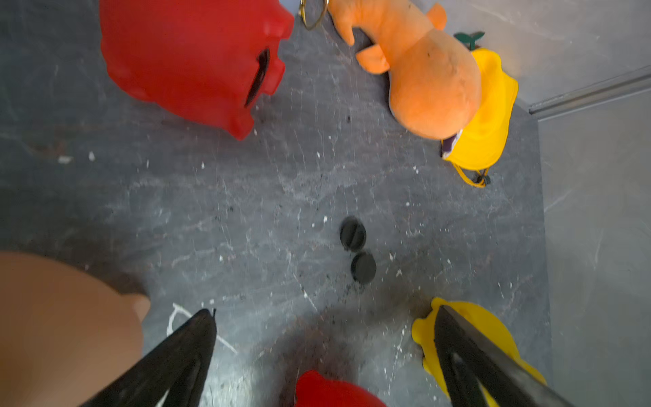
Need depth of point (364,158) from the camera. 292 millimeters.
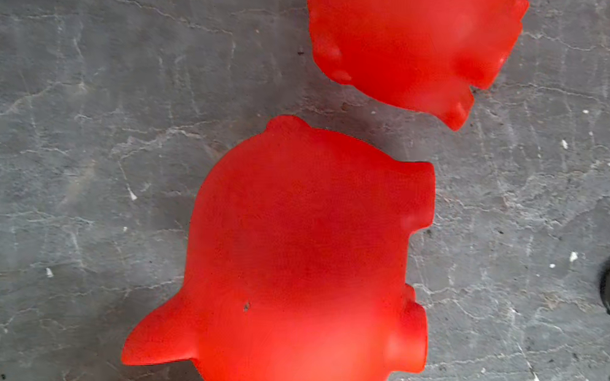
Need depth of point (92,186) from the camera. 236 millimeters.
